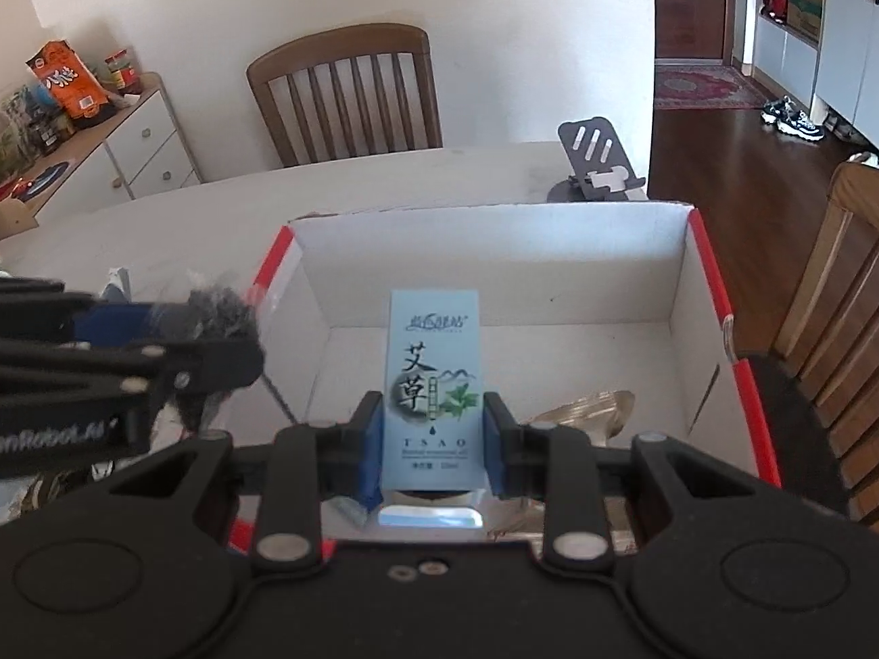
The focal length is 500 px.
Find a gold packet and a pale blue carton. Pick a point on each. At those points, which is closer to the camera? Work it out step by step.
Gold packet: at (588, 411), depth ~ 26.9 cm
Pale blue carton: at (434, 384), depth ~ 13.5 cm
Depths: 13.5 < 26.9
Closer: pale blue carton
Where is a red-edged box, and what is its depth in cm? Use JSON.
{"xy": [710, 283], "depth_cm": 24.7}
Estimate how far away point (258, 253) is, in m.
0.509
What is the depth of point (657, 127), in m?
2.027
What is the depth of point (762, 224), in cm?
148.5
